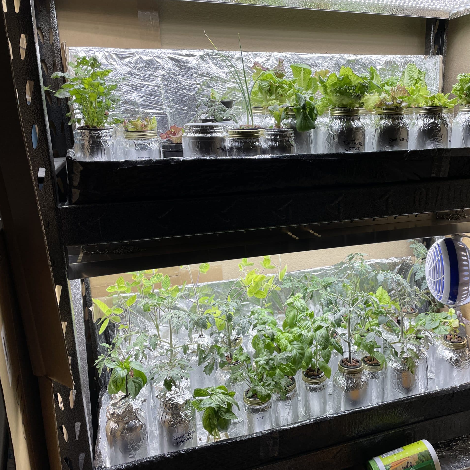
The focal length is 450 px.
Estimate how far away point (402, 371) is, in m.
1.281
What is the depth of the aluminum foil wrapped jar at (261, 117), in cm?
113.5
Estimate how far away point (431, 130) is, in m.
1.128
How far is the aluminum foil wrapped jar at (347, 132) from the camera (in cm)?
106.2
